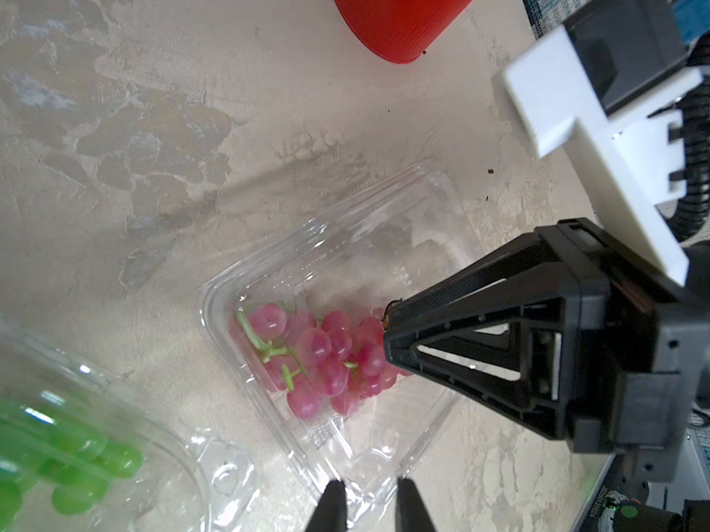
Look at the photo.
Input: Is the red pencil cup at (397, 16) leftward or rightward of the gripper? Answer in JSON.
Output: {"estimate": "right"}
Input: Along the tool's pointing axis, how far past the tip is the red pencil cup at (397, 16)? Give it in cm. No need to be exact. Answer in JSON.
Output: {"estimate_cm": 28}
